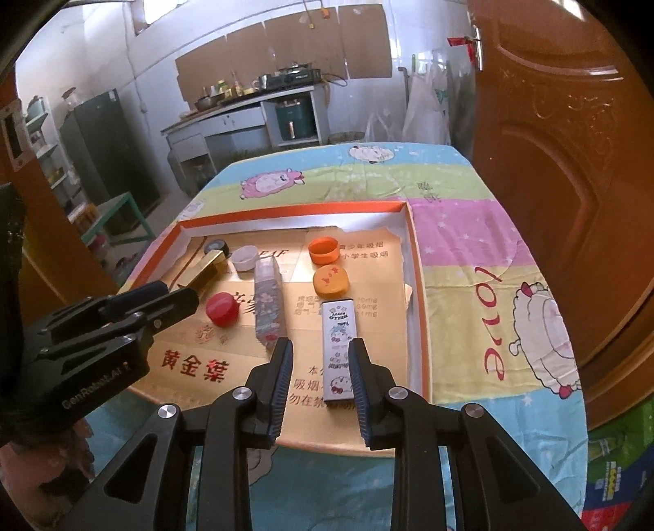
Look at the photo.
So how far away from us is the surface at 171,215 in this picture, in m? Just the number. 1.958
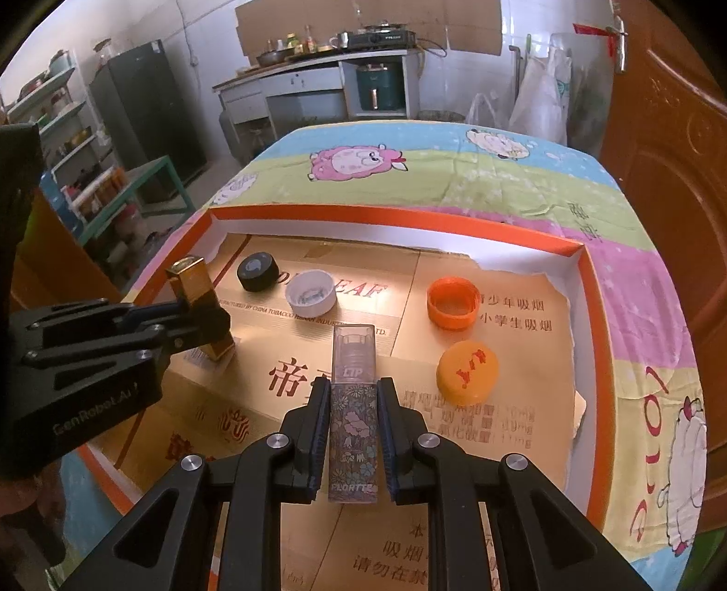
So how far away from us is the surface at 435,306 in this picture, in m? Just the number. 0.159
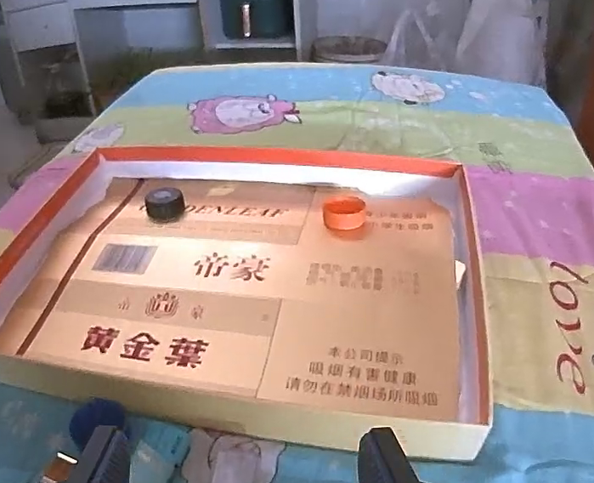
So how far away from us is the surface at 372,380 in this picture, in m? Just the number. 0.262
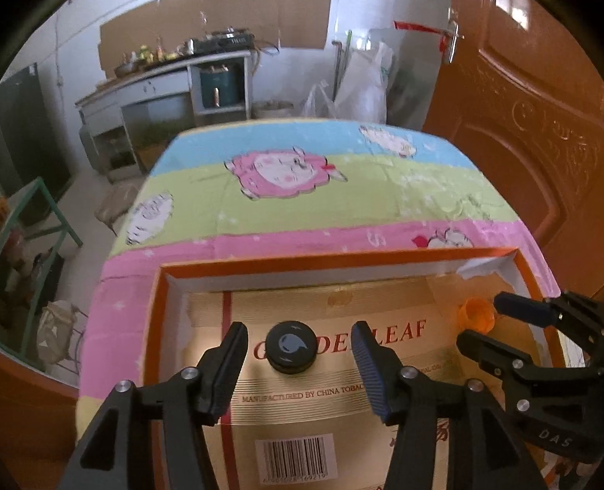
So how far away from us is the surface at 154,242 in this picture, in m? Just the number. 0.181
